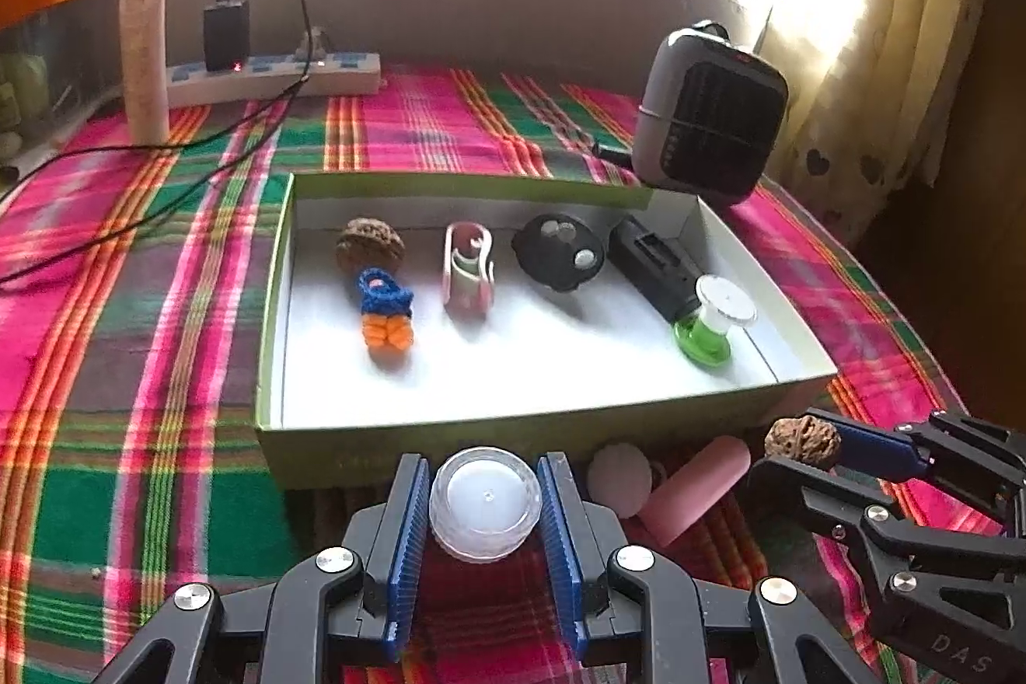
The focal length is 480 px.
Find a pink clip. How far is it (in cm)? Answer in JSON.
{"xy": [469, 268], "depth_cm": 21.8}
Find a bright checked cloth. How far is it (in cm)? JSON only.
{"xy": [92, 361], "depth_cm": 15.8}
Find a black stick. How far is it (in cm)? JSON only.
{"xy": [652, 264], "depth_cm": 23.9}
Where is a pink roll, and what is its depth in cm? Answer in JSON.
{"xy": [696, 490], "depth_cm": 14.6}
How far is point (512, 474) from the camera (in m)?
0.113
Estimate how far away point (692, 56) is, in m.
0.271
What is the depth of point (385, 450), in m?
0.135
